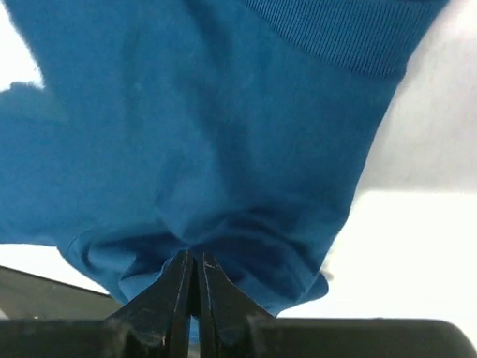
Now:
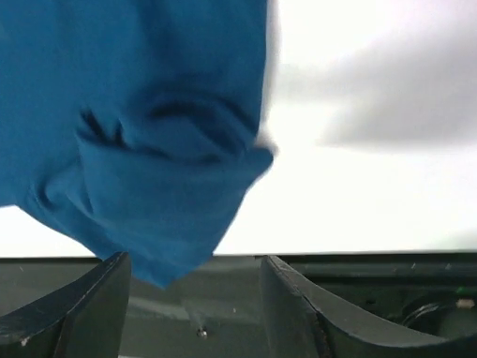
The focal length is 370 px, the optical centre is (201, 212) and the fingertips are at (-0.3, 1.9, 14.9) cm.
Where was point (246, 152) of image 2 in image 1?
[306, 293]
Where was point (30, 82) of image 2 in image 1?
[87, 163]
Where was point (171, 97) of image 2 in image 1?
[237, 228]
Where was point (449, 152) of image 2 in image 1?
out of view
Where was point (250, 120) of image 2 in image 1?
[314, 263]
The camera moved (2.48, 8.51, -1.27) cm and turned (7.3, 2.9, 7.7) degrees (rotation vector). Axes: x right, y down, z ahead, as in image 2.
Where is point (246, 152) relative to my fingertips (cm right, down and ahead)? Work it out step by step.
Same point in image 1: (306, 293)
Lens distortion: small
Without the rotation = (306, 293) rotated by (-7.3, -2.9, -7.7) degrees = (303, 328)
Parallax in y = 328 - 152 = 176 px
Pixels from centre = 328 - 212 = 116 px
Depth = (focal length × move down - pixels from centre × move ahead) / parallax = (370 × 8.51 - 116 × (-1.27)) / 176 = (3148.7 - (-147.32)) / 176 = 3296.02 / 176 = 18.7 cm
Right of the camera = (x - centre x) × depth / focal length = (246 - 201) × 18.7 / 370 = 2.3 cm
Down from the camera = (y - centre y) × depth / focal length = (152 - 212) × 18.7 / 370 = -3.0 cm
Offset = (right, down, depth) - fingertips = (2.3, -3.0, 18.7) - (-0.3, 1.9, 14.9) = (2.6, -4.9, 3.8) cm
Between the fingers? no
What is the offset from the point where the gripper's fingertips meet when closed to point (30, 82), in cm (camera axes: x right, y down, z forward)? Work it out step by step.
Same point in image 1: (87, 163)
Lens distortion: small
Without the rotation = (87, 163) rotated by (-7.3, -2.9, -7.7) degrees = (64, 227)
Parallax in y = 227 - 82 = 145 px
Pixels from centre = 227 - 212 = 15 px
Depth = (focal length × move down - pixels from centre × move ahead) / parallax = (370 × 8.51 - 15 × (-1.27)) / 145 = (3148.7 - (-19.05)) / 145 = 3167.75 / 145 = 21.8 cm
Right of the camera = (x - centre x) × depth / focal length = (30 - 201) × 21.8 / 370 = -10.1 cm
Down from the camera = (y - centre y) × depth / focal length = (82 - 212) × 21.8 / 370 = -7.7 cm
Offset = (right, down, depth) - fingertips = (-10.1, -7.7, 21.8) - (-0.3, 1.9, 14.9) = (-9.8, -9.6, 6.9) cm
Between the fingers? no
